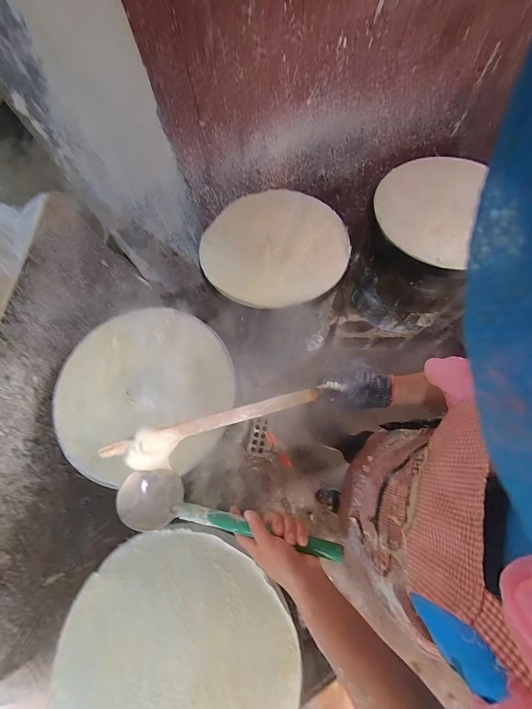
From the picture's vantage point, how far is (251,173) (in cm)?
99.8

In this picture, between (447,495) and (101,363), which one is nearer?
(447,495)

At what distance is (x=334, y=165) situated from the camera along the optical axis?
3.545ft

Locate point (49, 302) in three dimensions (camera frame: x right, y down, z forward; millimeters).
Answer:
(-598, -143, 746)

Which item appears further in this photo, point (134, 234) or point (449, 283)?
point (134, 234)

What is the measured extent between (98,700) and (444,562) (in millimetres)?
564

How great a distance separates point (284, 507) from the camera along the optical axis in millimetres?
1235

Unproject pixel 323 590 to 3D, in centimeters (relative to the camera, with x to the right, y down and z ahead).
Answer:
(6.9, 28.5, 32.6)

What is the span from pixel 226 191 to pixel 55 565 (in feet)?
4.257

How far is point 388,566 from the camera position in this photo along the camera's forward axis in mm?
409

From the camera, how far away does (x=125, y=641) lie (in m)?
0.436

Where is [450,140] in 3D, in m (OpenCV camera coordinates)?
(0.774, -0.894, 1.130)

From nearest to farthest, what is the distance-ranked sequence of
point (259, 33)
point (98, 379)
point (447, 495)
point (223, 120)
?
point (447, 495) < point (98, 379) < point (259, 33) < point (223, 120)

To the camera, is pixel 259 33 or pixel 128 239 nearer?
pixel 259 33

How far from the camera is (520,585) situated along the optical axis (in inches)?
5.68

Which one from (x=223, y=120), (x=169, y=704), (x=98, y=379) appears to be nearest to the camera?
(x=169, y=704)

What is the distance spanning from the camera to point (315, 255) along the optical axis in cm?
69.6

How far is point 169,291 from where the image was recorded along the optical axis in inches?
57.15

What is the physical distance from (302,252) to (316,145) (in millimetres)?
573

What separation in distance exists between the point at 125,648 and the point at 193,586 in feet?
0.435

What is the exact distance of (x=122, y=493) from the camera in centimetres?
41.1

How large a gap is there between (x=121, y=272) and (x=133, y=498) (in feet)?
2.988

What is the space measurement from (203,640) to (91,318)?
2.895 ft
